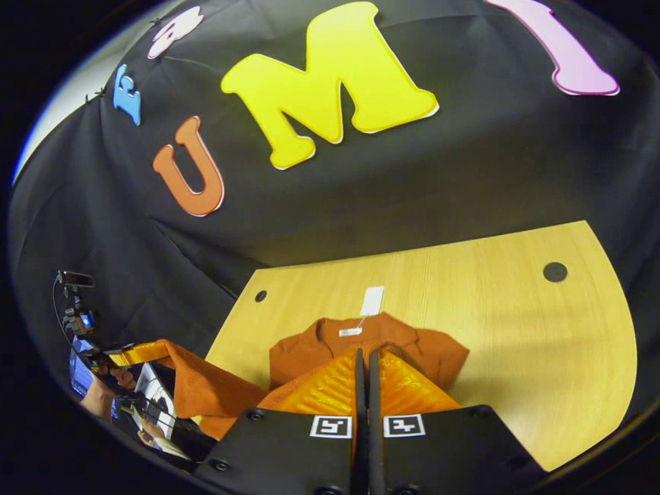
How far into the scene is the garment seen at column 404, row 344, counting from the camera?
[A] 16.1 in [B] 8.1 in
A
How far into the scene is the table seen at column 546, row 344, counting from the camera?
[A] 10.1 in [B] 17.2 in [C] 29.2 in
A
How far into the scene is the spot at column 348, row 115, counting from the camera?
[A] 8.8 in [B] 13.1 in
B
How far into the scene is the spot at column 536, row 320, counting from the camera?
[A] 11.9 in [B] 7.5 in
A
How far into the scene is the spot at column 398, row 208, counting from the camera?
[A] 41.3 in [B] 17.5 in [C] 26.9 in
B
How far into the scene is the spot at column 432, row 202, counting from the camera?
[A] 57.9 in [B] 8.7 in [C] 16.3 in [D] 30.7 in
C
